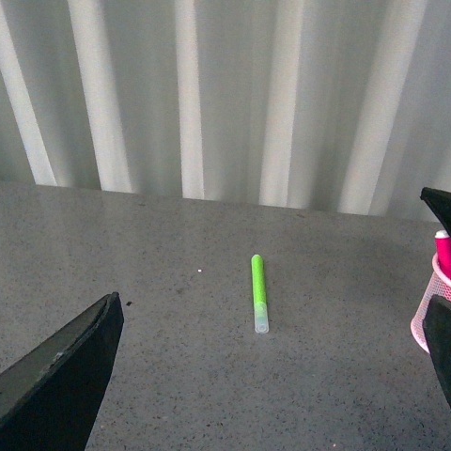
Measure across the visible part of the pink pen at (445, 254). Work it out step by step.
Physical span ~ 5.1 cm
Edge pixels: (441, 230), (449, 278)
Span in pixels = sqrt((449 - 441)**2 + (278 - 230)**2) = 49 px
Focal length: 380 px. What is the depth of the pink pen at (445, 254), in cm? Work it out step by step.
Depth = focal length * physical span / span in pixels = 380 * 5.1 / 49 = 39.6 cm
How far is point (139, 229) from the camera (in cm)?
60.2
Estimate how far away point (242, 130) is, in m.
0.662
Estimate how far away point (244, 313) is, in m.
0.451
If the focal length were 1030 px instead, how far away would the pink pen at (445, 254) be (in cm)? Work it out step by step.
Depth = focal length * physical span / span in pixels = 1030 * 5.1 / 49 = 107.2 cm
